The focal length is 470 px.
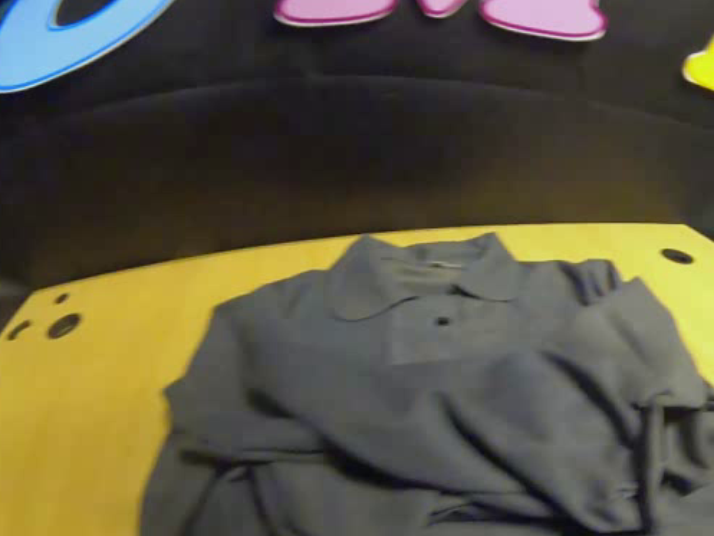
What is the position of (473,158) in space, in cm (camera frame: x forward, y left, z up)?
(56.3, -13.7, 16.1)

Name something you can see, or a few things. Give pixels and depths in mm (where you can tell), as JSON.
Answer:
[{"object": "sleeve", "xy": [532, 434], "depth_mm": 231}, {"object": "table", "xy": [29, 499]}]

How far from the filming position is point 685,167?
0.584 m

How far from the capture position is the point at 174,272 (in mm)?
599

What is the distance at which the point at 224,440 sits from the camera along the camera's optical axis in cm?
30.6

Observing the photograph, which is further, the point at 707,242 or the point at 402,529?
the point at 707,242

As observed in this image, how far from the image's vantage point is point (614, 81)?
0.492 meters

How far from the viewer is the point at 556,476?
20.4cm

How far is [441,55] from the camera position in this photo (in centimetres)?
46.8

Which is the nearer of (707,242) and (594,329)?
(594,329)

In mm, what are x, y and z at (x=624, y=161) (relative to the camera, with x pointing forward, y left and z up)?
(578, -367, 197)

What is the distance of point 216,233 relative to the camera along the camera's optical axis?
1.990ft

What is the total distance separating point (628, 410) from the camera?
0.228 m

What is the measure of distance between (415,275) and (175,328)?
0.271m

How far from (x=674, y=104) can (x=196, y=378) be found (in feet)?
2.280

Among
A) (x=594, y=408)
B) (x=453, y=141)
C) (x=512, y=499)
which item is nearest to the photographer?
(x=512, y=499)

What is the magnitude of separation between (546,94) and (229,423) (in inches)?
20.63

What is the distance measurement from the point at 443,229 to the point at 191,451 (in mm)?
466
